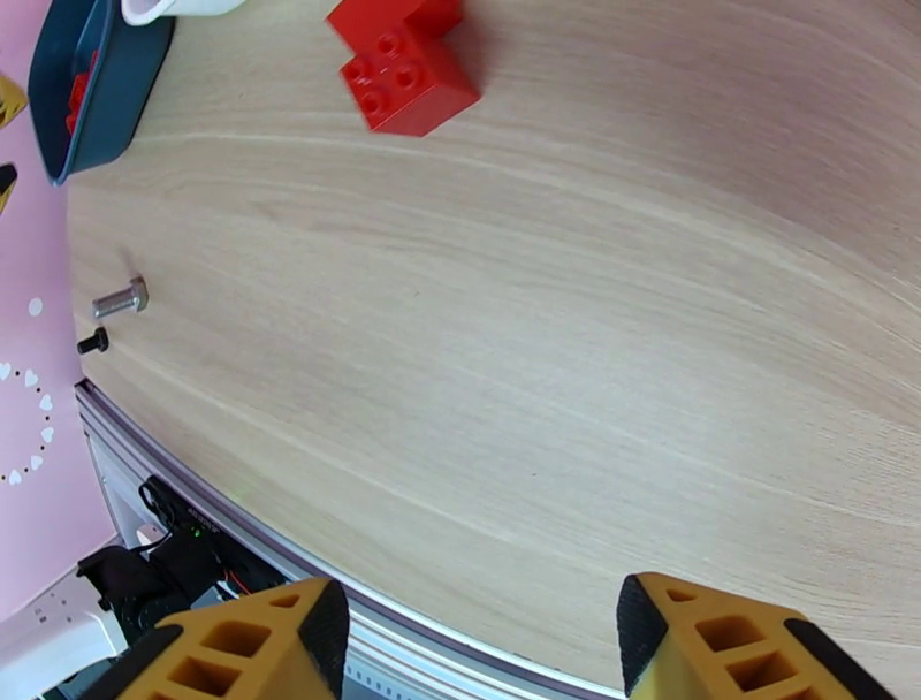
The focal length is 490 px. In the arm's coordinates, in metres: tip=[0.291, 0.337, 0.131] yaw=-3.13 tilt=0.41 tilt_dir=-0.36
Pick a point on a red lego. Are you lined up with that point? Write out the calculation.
Red lego: at (403, 58)
Going straight down, the gripper lands at: (595, 390)
Error right in the picture ≈ -0.061 m
Error up in the picture ≈ 0.130 m
Picture right, in the arm's axes = (cos(yaw), sin(yaw)) = (cos(-3.13), sin(-3.13)) = (-1.000, -0.012)
Picture up, in the arm's axes = (-sin(yaw), cos(yaw)) = (0.012, -1.000)
Move = error right × picture right + error up × picture up = -0.061 × (-1.000, -0.012) + 0.130 × (0.012, -1.000) = (0.063, -0.129) m
Target = tip + move = (0.291, 0.337) + (0.063, -0.129) = (0.354, 0.208) m
Length of the move = √(0.063² + (-0.129)²) = 0.144 m
Lined up (within 0.02 m)? 0.144 ≥ 0.02, so no
